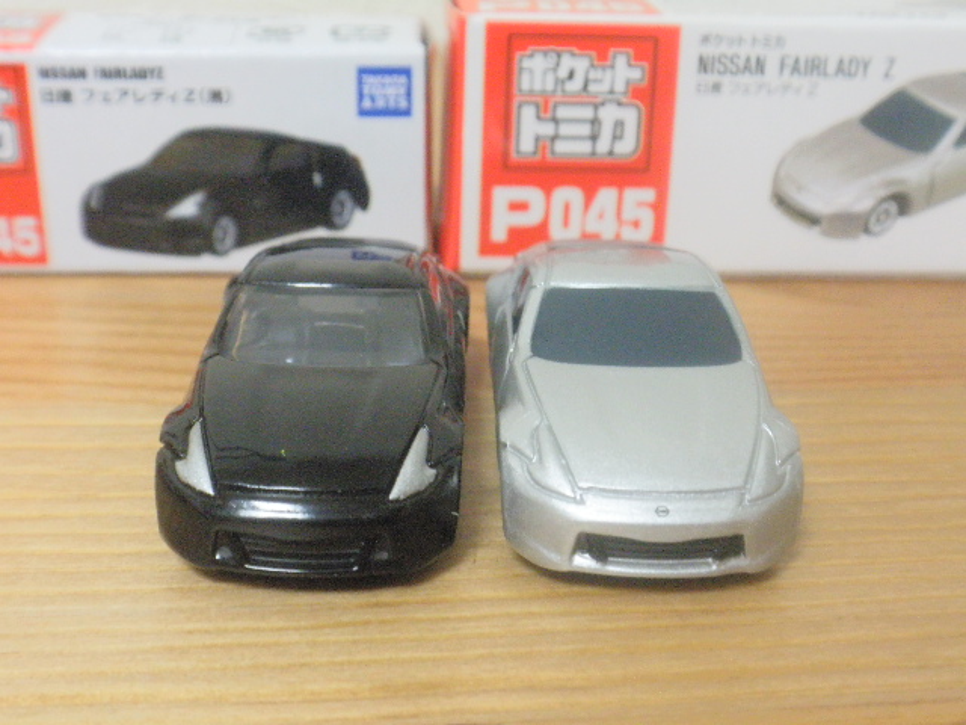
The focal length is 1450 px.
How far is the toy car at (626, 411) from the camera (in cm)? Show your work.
Endpoints: (644, 245), (646, 579)
Physical span: about 2.6 cm
Apparent span = sqrt((646 - 644)^2 + (579 - 245)^2) = 334 px
Distance from the camera = focal length * physical span / apparent span = 1450 * 2.6 / 334 = 11.3 cm
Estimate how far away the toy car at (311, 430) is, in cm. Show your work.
Endpoints: (311, 238), (311, 580)
Physical span: about 2.6 cm
Apparent span = 580 - 238 = 342 px
Distance from the camera = focal length * physical span / apparent span = 1450 * 2.6 / 342 = 11.0 cm
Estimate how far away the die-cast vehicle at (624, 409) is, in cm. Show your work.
Endpoints: (643, 244), (643, 577)
Physical span: about 2.6 cm
Apparent span = 577 - 244 = 333 px
Distance from the camera = focal length * physical span / apparent span = 1450 * 2.6 / 333 = 11.3 cm
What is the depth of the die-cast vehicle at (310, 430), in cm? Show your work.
Endpoints: (310, 238), (310, 580)
Physical span: about 2.6 cm
Apparent span = 580 - 238 = 342 px
Distance from the camera = focal length * physical span / apparent span = 1450 * 2.6 / 342 = 11.0 cm
